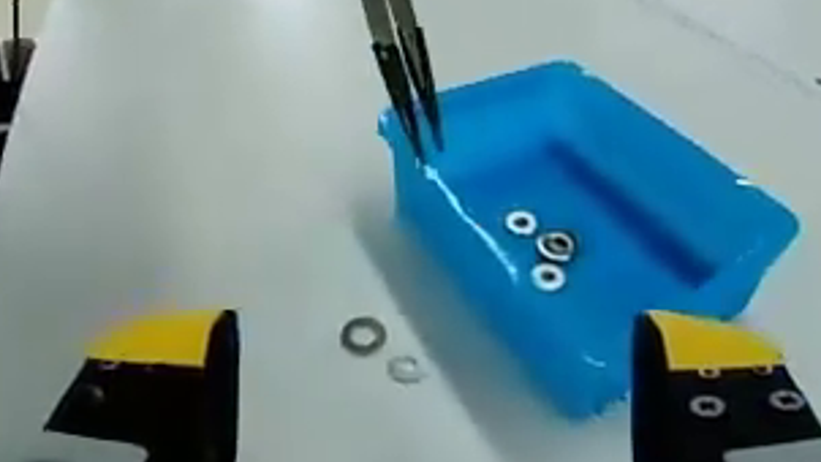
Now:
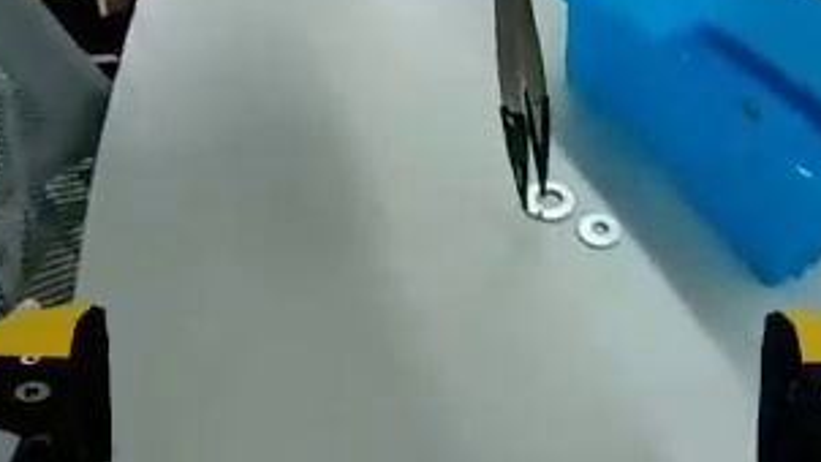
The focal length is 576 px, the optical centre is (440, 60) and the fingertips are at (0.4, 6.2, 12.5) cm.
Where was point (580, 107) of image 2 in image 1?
[407, 234]
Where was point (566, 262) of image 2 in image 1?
[376, 395]
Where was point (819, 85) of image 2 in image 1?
[661, 207]
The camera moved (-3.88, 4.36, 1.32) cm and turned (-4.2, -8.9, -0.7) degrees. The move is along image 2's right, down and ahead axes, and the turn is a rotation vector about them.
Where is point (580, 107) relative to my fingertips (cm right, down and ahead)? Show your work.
In image 1: (407, 234)
Lens distortion: small
Corrected for the turn = (407, 234) rotated by (4.2, 8.9, 0.7) degrees = (495, 189)
Disparity in x = 495 - 580 = -85 px
Pixels from centre = 495 - 440 = 55 px
Depth = (focal length × move right - pixels from centre × move ahead) / disparity = (576 × (-3.88) - 55 × 1.32) / (-85) = (-2234.88 - 72.6) / (-85) = -2307.48 / (-85) = 27.1 cm
Right of the camera = (x - centre x) × depth / focal length = (580 - 440) × 27.1 / 576 = 6.6 cm
Down from the camera = (y - centre y) × depth / focal length = (107 - 60) × 27.1 / 576 = 2.2 cm
Offset = (right, down, depth) - fingertips = (6.6, 2.2, 27.1) - (0.4, 6.2, 12.5) = (6.2, -4.0, 14.6) cm
Would closing now pinch that exact spot? no
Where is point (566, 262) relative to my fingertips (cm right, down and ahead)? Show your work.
In image 1: (376, 395)
Lens distortion: too large to triangulate
Estimated depth ≈ 19.0 cm
Right of the camera ≈ 4.4 cm
Down from the camera ≈ 7.1 cm
Offset = (right, down, depth) - fingertips = (4.4, 7.1, 19.0) - (0.4, 6.2, 12.5) = (4.0, 0.9, 6.5) cm
Would closing now pinch that exact spot? no
